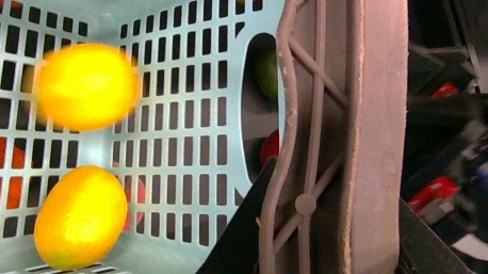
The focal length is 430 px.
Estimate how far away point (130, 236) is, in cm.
33.5
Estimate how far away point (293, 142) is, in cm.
7.0
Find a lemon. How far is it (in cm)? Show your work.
Location: (81, 219)
Endpoints: (44, 201), (118, 238)
Size in the image = sqrt((118 - 44)^2 + (238 - 201)^2) = 83 px
Actual size: about 5.7 cm
Depth = focal length * actual size / size in the image = 430 * 5.7 / 83 = 29.5 cm
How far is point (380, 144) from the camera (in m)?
0.070
